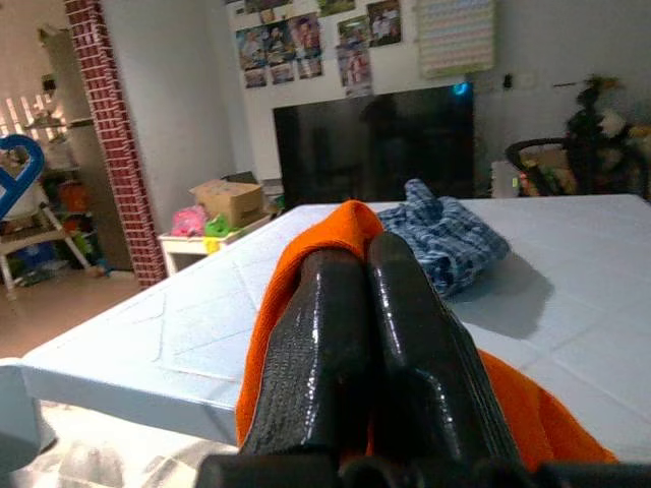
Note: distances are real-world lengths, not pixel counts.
From point (x=525, y=322) to point (x=275, y=285) it is 39 centimeters.
The estimated depth of point (x=86, y=334) from the camera is 47 centimeters.
Between point (x=86, y=334) and point (x=192, y=294), the distance is 13 centimeters.
Looking through the camera, point (x=275, y=285) is about 8 centimeters away.
Point (x=372, y=275) appears at a camera distance of 8 centimeters.
